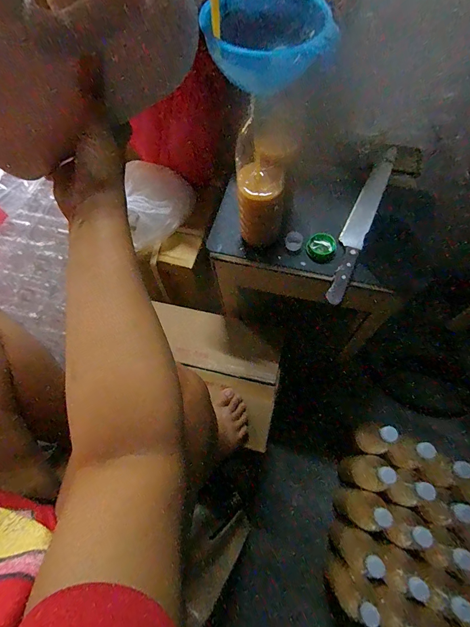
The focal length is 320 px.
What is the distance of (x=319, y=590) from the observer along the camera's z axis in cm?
68.7

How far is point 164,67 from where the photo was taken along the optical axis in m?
0.305

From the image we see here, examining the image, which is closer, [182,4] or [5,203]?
[182,4]

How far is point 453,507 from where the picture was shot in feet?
2.119

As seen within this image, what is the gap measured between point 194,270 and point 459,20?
2.189 feet

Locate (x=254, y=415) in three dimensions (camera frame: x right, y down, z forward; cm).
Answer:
(4.3, 21.7, 67.7)

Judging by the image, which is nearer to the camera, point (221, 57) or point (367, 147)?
point (221, 57)

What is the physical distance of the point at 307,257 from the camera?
0.584 m

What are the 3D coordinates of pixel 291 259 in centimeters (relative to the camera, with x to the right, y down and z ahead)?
(10.4, -10.0, 59.4)

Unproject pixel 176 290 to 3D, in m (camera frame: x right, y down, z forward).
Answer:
(-0.145, -0.056, 0.799)

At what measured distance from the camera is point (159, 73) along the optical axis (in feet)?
1.010

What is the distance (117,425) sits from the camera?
24.0 centimetres

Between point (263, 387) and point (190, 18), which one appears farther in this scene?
point (263, 387)

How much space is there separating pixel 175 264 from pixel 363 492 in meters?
0.699

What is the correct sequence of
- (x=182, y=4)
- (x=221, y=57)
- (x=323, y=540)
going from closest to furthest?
(x=182, y=4)
(x=221, y=57)
(x=323, y=540)

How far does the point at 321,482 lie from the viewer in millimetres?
845

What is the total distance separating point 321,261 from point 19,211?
613mm

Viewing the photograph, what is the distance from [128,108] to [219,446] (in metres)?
0.557

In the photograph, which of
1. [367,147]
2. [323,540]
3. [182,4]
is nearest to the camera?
[182,4]

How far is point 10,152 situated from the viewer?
0.303 meters

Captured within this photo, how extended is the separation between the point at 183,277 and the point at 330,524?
70.5 centimetres

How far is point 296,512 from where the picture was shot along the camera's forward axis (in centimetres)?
83.2

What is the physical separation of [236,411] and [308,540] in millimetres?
404
